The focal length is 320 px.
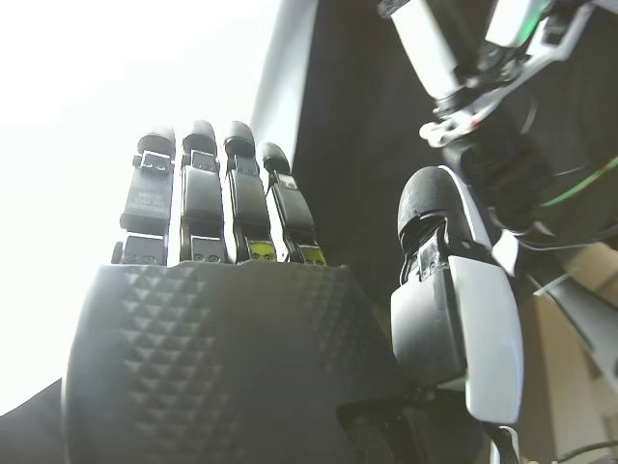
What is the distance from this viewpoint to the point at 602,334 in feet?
1.484
